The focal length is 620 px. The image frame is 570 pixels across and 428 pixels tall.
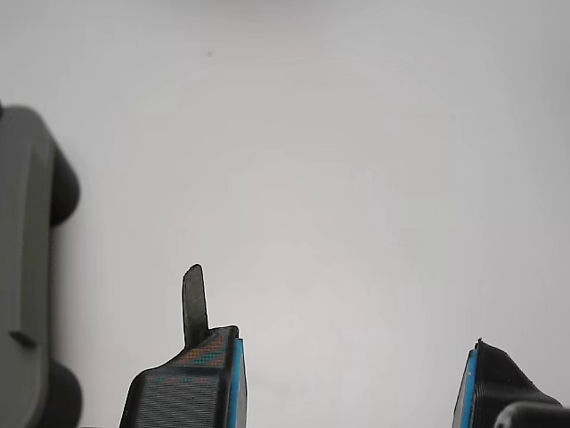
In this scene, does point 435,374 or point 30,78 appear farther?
point 30,78

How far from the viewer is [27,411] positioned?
217 mm

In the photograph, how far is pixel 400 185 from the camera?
1.035ft

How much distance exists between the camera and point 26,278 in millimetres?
233

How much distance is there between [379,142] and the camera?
326 mm

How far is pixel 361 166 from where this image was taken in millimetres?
321

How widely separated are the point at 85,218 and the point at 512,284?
0.739 feet

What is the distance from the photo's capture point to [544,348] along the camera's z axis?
0.904ft

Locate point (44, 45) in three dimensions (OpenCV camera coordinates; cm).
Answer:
(-17.1, -12.5, 36.6)

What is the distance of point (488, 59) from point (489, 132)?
0.056 meters

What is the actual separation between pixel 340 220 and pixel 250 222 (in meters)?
0.045

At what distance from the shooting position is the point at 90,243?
307mm

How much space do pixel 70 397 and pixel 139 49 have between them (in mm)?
214

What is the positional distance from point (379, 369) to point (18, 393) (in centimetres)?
16.4

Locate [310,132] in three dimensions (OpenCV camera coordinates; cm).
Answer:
(0.8, -5.2, 33.0)

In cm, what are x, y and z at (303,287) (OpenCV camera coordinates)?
(0.4, 2.8, 29.5)

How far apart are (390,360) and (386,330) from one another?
0.049 ft

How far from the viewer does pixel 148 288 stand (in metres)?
0.296

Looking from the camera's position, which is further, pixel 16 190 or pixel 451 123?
pixel 451 123

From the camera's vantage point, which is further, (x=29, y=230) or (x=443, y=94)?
(x=443, y=94)

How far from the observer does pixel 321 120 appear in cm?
33.3
